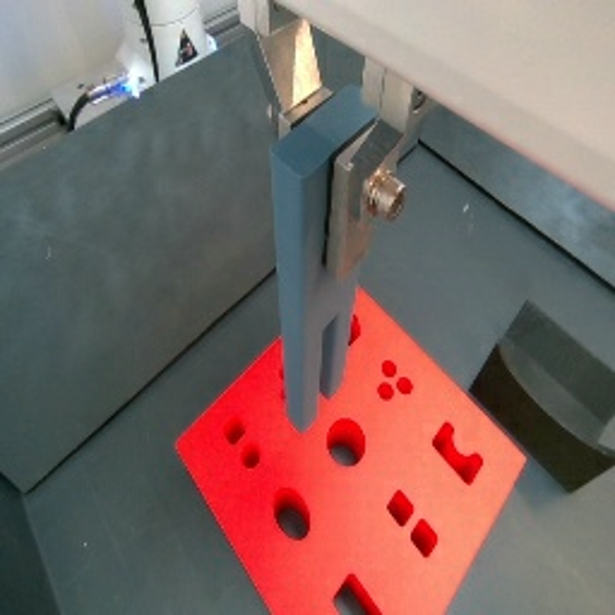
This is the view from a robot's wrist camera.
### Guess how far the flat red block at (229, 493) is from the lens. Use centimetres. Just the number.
32.2

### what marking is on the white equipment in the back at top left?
A dark triangular symbol

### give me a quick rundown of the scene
A metal gripper is holding a long blue-grey piece with two prongs above a red plate full of differently shaped holes. A dark block with a curved face sits on the grey floor to the right. Grey panels surround the area, and part of a white machine with a cable shows at the top left.

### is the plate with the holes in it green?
No, the plate with the holes is red.

